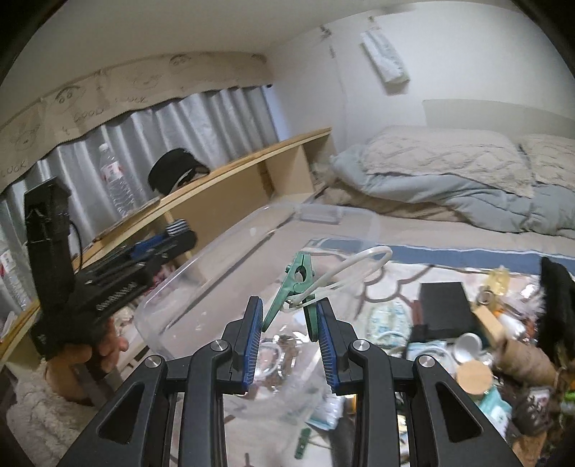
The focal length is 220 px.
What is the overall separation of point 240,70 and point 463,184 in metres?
1.208

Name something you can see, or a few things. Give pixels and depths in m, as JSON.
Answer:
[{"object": "green clothespin", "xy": [297, 284], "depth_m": 0.125}]

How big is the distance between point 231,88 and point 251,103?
0.529ft

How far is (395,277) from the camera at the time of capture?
1.547 ft

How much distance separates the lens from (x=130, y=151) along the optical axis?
25.00 inches

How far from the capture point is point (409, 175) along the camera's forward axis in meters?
0.653

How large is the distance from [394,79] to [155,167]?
41.08 inches

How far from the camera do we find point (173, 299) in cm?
31.1

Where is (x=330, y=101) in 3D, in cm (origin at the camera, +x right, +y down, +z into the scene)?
(23.2, -81.5, 103.5)

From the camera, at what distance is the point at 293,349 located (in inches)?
14.89

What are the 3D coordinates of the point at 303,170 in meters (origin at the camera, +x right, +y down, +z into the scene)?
(0.065, -0.368, 1.013)

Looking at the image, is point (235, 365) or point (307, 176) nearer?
point (235, 365)

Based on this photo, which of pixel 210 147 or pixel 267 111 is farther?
pixel 267 111

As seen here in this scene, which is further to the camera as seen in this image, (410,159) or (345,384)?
(410,159)

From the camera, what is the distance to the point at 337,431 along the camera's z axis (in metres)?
0.220

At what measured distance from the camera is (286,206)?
473 mm

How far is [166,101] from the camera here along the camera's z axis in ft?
2.276

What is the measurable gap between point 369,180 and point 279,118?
847mm
